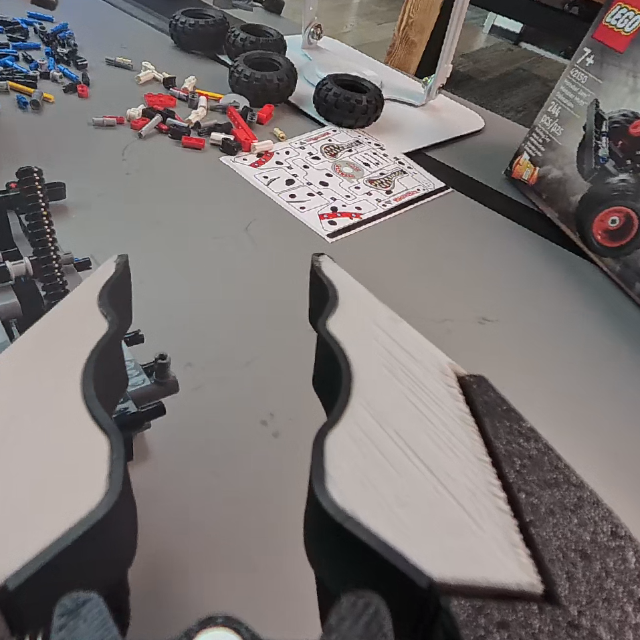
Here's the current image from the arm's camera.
I'm trying to figure out if the spot at (x=498, y=263) or the spot at (x=493, y=590) is closer to the camera. Which?
Between the spot at (x=498, y=263) and the spot at (x=493, y=590), the one that comes first in depth is the spot at (x=493, y=590).
Given the spot at (x=522, y=35) and the spot at (x=63, y=188), return the one closer to the camera.
The spot at (x=522, y=35) and the spot at (x=63, y=188) differ in depth, and the closer of them is the spot at (x=63, y=188).
Is it the case that the spot at (x=202, y=11) lies farther from the camera than the spot at (x=205, y=520)? Reply YES or NO.
YES
In this picture, how far from the camera is the spot at (x=449, y=200)?
Judging by eye, the spot at (x=449, y=200) is 40.3 cm from the camera.
Based on this photo, what's the distance between the spot at (x=522, y=35) and the spot at (x=498, y=263)?
The spot at (x=522, y=35) and the spot at (x=498, y=263) are 382.1 cm apart.
what's the real distance the spot at (x=449, y=200) to the spot at (x=63, y=188)
The estimated distance from the spot at (x=63, y=188) to the spot at (x=449, y=200) is 26.2 cm.
